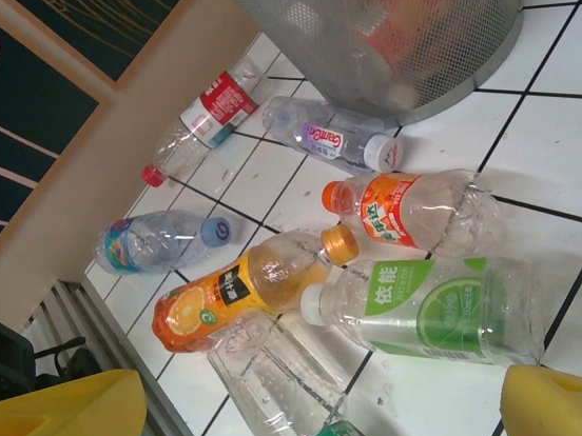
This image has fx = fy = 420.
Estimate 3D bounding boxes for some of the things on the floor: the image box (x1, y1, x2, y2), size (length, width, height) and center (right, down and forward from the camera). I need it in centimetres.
clear bottle orange label: [361, 174, 420, 247], [4.5, 3.7, 5.9], [8.2, 0.1, 31.6] cm

